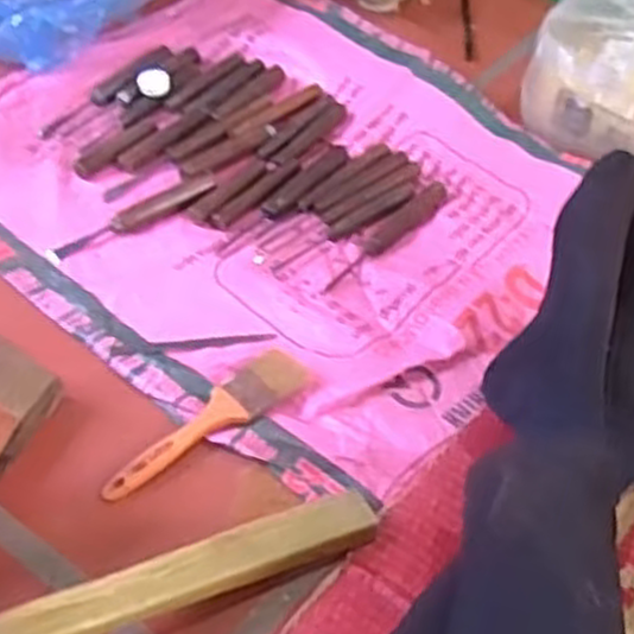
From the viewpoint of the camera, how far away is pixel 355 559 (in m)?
0.663

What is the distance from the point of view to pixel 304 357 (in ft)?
2.555

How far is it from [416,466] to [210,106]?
18.33 inches

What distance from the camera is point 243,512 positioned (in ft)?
2.300

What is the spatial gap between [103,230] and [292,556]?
384 mm

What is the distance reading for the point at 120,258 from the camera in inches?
33.75

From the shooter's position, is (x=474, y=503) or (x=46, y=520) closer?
(x=474, y=503)

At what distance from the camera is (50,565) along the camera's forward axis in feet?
2.211

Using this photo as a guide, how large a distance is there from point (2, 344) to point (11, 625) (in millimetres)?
219

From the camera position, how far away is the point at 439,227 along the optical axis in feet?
2.854

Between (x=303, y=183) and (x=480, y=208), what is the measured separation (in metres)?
0.175

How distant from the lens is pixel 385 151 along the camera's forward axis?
93.0 cm

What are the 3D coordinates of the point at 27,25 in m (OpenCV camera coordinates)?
(-0.291, -0.295, 0.977)

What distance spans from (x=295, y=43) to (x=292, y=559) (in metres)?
0.609

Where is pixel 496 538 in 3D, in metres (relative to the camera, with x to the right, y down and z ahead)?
(0.111, 0.137, 0.549)

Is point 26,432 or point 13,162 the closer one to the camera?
point 26,432

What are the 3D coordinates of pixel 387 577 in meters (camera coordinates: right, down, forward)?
(0.051, 0.189, 0.653)

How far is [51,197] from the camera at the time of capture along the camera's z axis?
35.21 inches

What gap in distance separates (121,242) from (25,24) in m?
0.276

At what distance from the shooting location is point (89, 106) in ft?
3.205

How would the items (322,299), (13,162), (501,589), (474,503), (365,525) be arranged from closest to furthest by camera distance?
(501,589)
(474,503)
(365,525)
(322,299)
(13,162)

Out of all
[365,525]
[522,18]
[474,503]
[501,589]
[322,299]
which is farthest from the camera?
[522,18]
